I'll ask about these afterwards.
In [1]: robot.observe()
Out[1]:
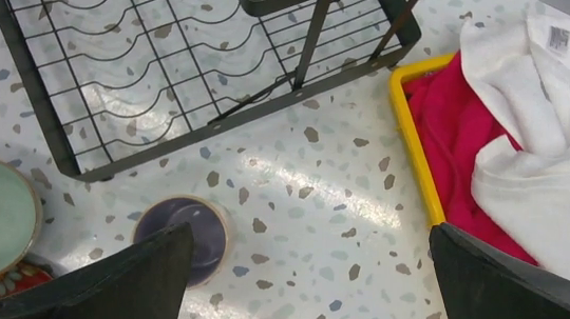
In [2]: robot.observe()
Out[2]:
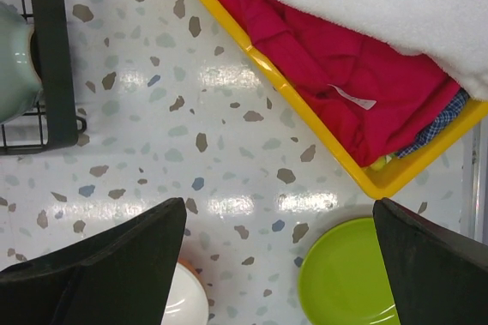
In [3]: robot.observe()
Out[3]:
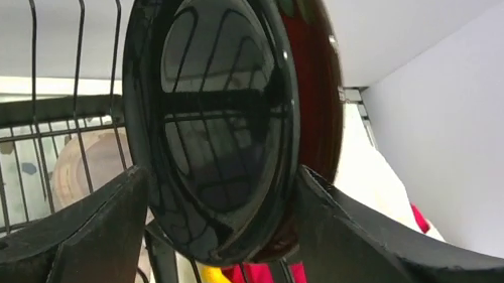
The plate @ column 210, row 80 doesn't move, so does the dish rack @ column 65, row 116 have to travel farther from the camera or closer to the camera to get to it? closer
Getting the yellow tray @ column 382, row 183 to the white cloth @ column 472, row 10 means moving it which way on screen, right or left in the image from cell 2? right
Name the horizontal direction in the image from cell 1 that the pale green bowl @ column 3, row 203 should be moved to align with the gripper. right
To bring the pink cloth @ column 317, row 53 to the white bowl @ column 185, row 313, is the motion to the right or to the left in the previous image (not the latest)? left
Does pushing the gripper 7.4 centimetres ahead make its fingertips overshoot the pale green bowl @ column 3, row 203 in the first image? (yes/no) no
